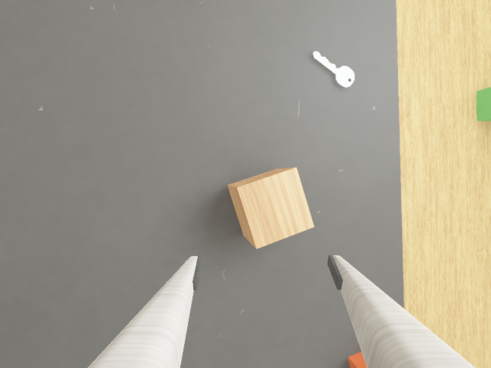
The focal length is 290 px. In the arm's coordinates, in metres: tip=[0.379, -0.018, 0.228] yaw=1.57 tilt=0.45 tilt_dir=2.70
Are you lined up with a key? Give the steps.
Key: at (338, 73)
Spot straight below the gripper: (223, 216)
Error right in the image ≈ 0.122 m
Error up in the image ≈ 0.146 m
Image right, in the arm's axes = (cos(yaw), sin(yaw)) = (cos(1.57), sin(1.57)) = (0.001, 1.000)
Image up, in the arm's axes = (-sin(yaw), cos(yaw)) = (-1.000, 0.001)
Move = error right × image right + error up × image up = 0.122 × (0.001, 1.000) + 0.146 × (-1.000, 0.001) = (-0.146, 0.122) m
Target = tip + move = (0.379, -0.018) + (-0.146, 0.122) = (0.233, 0.104) m
Length of the move = √((-0.146)² + 0.122²) = 0.190 m
Lined up (within 0.02 m)? 0.190 ≥ 0.02, so no
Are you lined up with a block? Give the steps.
Block: at (271, 206)
Spot straight below the gripper: (223, 216)
Error right in the image ≈ 0.032 m
Error up in the image ≈ 0.015 m
Image right, in the arm's axes = (cos(yaw), sin(yaw)) = (cos(1.57), sin(1.57)) = (0.001, 1.000)
Image up, in the arm's axes = (-sin(yaw), cos(yaw)) = (-1.000, 0.001)
Move = error right × image right + error up × image up = 0.032 × (0.001, 1.000) + 0.015 × (-1.000, 0.001) = (-0.015, 0.032) m
Target = tip + move = (0.379, -0.018) + (-0.015, 0.032) = (0.364, 0.014) m
Length of the move = √((-0.015)² + 0.032²) = 0.035 m
Lined up (within 0.02 m)? 0.035 ≥ 0.02, so no
